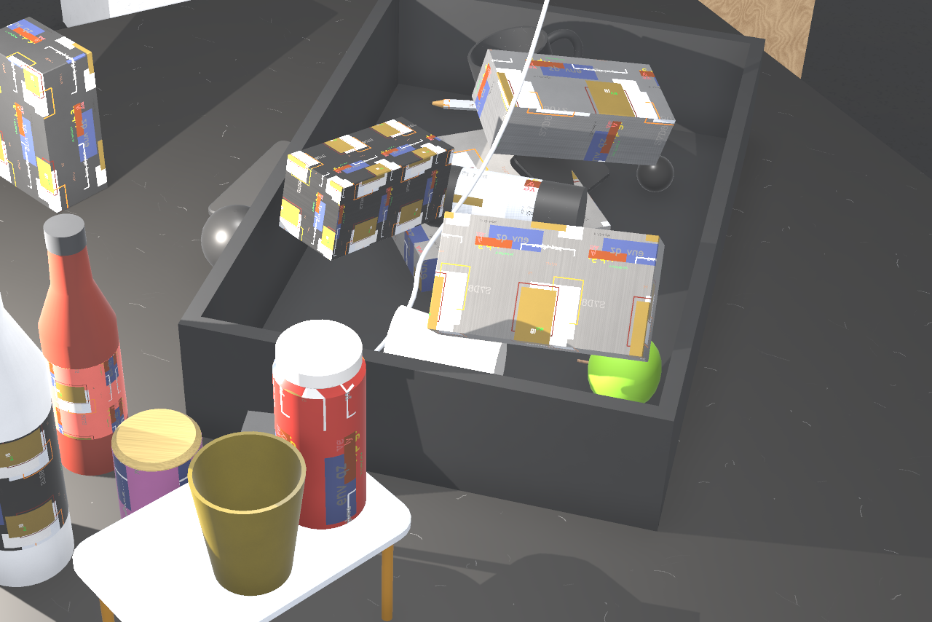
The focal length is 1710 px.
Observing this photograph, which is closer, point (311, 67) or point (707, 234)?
point (707, 234)

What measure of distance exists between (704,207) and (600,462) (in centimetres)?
45.7

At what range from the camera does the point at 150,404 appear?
146.3cm

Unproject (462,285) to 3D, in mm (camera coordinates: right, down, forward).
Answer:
(-3, -20, 1391)

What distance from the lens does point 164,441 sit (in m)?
1.253

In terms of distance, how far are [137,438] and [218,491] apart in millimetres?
115

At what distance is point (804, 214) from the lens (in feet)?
5.630

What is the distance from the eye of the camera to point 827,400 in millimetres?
1498

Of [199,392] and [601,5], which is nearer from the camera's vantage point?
[199,392]

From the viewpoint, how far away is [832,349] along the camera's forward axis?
1552mm

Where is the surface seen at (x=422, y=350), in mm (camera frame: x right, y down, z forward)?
(-36, 33, 1425)

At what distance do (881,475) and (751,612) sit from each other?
20.1 centimetres

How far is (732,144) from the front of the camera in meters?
1.592

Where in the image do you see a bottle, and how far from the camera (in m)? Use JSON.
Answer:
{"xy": [80, 352], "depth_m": 1.313}

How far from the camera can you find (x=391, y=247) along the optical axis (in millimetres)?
1644

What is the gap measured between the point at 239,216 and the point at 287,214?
4.04 inches

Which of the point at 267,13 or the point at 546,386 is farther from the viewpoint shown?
the point at 267,13

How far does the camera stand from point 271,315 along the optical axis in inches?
61.32
